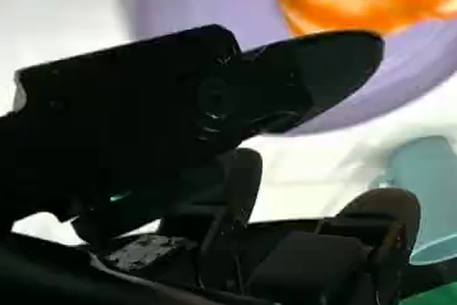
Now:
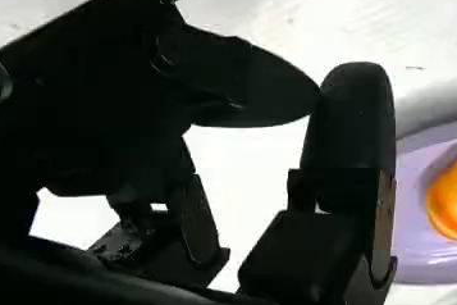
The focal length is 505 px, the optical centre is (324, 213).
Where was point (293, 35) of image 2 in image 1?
out of view
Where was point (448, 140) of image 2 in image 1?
out of view
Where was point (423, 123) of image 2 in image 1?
out of view
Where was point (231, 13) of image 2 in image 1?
out of view
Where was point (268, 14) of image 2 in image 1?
out of view
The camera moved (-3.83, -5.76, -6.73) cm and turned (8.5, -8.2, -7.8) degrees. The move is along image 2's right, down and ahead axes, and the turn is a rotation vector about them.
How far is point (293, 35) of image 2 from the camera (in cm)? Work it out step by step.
Match in image 1: out of view, so can't triangulate
Depth ≈ 21.7 cm
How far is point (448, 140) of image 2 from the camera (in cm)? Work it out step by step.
Match in image 1: out of view, so can't triangulate
Depth ≈ 24.4 cm
